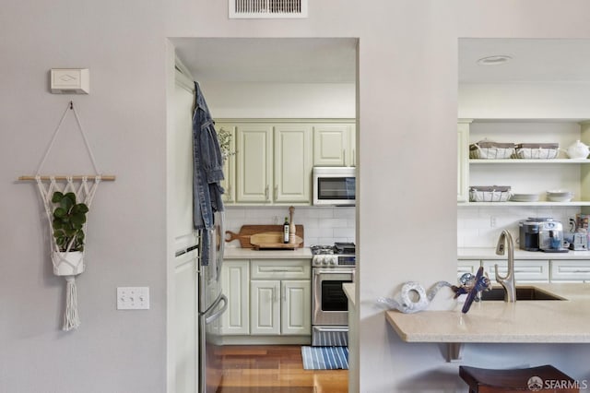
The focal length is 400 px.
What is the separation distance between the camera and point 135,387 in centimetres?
192

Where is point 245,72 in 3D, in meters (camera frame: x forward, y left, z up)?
(2.48, 0.30, 0.76)

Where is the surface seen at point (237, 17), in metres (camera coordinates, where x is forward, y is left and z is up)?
(1.92, 0.28, 0.85)

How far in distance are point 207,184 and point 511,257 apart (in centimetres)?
179

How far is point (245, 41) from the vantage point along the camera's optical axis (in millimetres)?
1961

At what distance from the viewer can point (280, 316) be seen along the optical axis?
4.00m

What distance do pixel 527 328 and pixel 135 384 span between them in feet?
5.80

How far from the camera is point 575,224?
4.22 metres

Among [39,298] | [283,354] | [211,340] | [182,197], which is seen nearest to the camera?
[39,298]

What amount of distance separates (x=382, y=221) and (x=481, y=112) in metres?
2.82

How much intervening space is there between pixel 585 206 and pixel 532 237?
775mm

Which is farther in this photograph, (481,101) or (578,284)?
(481,101)

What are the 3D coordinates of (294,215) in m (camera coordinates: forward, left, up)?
(4.54, 0.01, -0.21)

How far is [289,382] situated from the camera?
10.7 feet

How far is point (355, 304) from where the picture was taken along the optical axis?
83.0 inches

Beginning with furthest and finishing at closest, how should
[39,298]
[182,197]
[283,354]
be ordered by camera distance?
[283,354] > [182,197] > [39,298]

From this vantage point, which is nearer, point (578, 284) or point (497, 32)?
point (497, 32)

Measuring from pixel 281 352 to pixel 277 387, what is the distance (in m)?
0.71

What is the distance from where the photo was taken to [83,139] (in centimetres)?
192

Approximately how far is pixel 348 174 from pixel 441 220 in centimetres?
223

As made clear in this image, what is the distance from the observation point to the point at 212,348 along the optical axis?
285 cm

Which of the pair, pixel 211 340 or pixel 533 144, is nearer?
pixel 211 340

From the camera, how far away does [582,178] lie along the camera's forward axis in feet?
14.0
